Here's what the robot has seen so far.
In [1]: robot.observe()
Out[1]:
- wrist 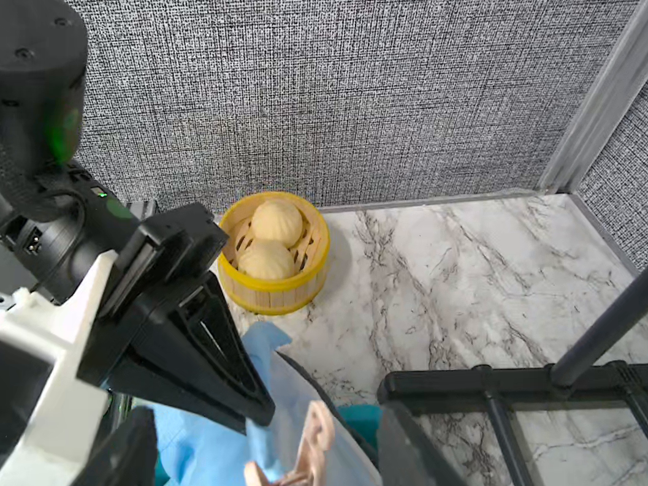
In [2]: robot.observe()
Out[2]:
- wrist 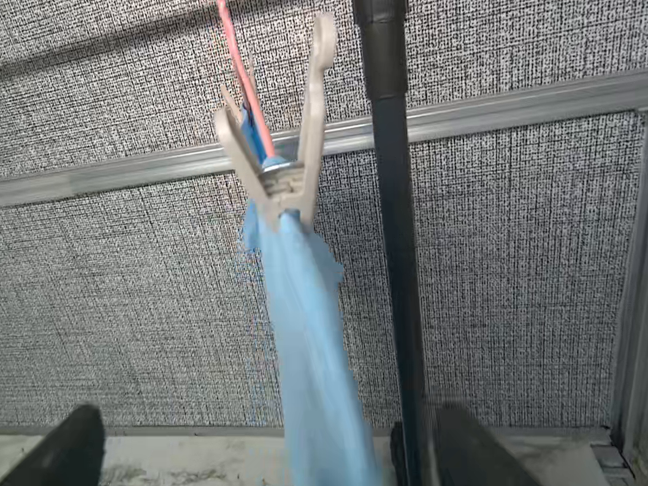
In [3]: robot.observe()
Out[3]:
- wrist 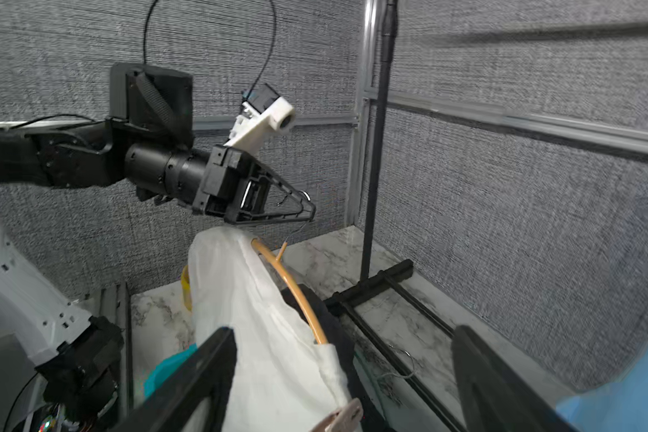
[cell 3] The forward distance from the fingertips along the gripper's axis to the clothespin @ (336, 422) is 4.3 centimetres.
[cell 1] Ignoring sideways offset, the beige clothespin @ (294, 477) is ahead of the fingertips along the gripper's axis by 3.6 centimetres.
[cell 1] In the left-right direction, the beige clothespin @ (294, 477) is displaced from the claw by 0.9 centimetres right.
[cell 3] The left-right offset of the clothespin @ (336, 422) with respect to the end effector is 0.7 centimetres left.
